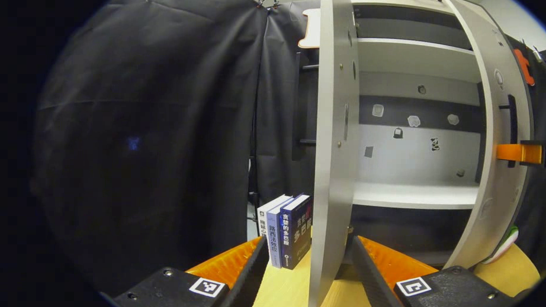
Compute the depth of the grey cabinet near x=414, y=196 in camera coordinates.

Approximately 35.8 cm

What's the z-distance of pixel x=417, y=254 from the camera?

Approximately 33.5 cm

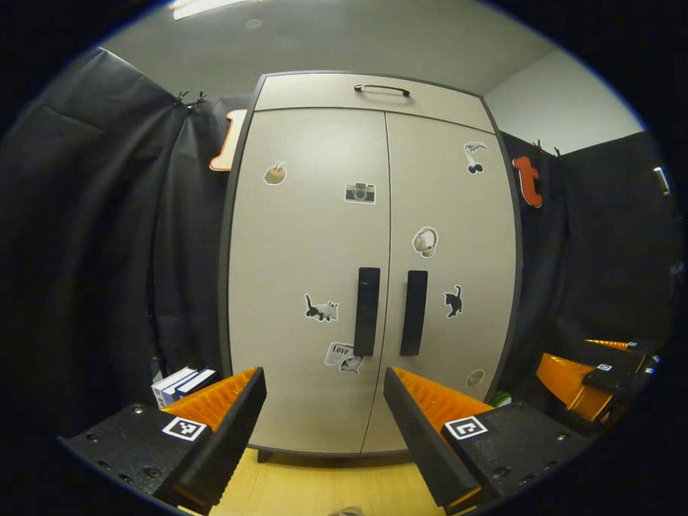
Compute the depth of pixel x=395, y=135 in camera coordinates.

Approximately 35.0 cm

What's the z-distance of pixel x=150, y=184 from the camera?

Approximately 54.3 cm

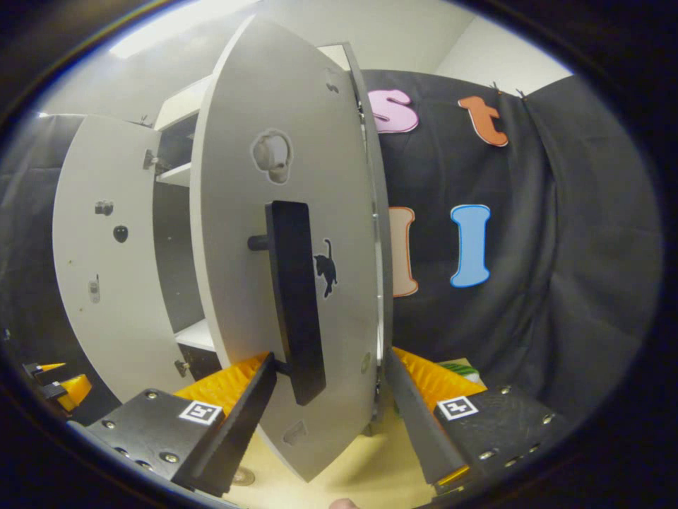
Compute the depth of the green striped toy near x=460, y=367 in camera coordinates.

Approximately 51.0 cm

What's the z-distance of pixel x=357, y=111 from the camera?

Approximately 29.5 cm

